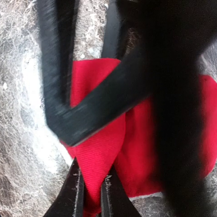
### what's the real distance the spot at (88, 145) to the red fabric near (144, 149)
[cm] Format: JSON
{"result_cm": 4.4}

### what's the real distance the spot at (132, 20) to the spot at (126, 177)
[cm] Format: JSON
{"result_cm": 9.8}

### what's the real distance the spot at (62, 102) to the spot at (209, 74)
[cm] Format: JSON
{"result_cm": 12.4}

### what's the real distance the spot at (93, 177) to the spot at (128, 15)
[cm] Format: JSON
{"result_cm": 8.8}

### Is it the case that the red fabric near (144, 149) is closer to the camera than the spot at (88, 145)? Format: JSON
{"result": false}

